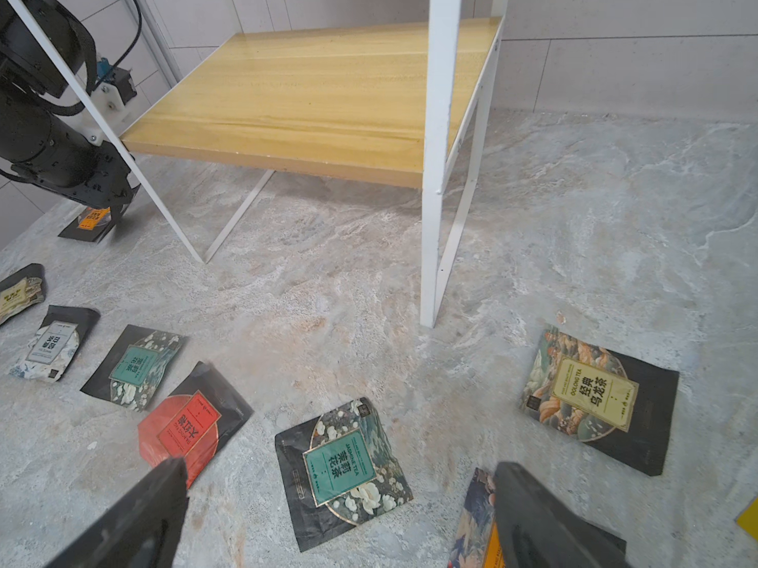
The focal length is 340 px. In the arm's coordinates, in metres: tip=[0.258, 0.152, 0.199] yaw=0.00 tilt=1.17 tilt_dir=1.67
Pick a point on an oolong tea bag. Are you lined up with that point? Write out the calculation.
Oolong tea bag: pixel (597, 395)
Where the gripper would land if lowered straight down: (397, 545)
Error right in the picture ≈ 0.159 m
Error up in the picture ≈ 0.084 m
Picture right, in the arm's axes = (cos(yaw), sin(yaw)) = (cos(0.00), sin(0.00)) = (1.000, 0.000)
Picture up, in the arm's axes = (-sin(yaw), cos(yaw)) = (0.000, 1.000)
Move = error right × picture right + error up × picture up = 0.159 × (1.000, 0.000) + 0.084 × (0.000, 1.000) = (0.159, 0.084) m
New position = tip + move = (0.258, 0.152) + (0.159, 0.084) = (0.417, 0.236) m
Distance to move = √(0.159² + 0.084²) = 0.180 m
Lined up (within 0.02 m)? 0.180 ≥ 0.02, so no
